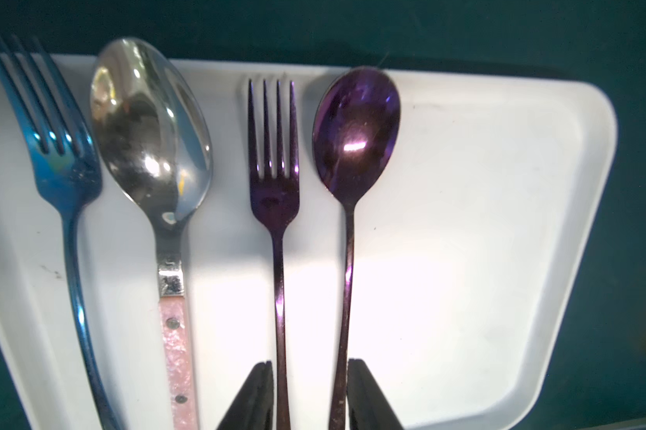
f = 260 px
(1) Starting at the glossy purple spoon at pixel <358, 116> in the picture, which horizontal direction leads toward the silver spoon at pixel <150, 131>, right or left?
A. right
B. left
Solution: B
(2) If this image had been mistakenly mirrored left-to-right, on which side of the silver spoon at pixel <150, 131> would the purple fork at pixel <275, 191> appear, right or left?
A. left
B. right
Solution: A
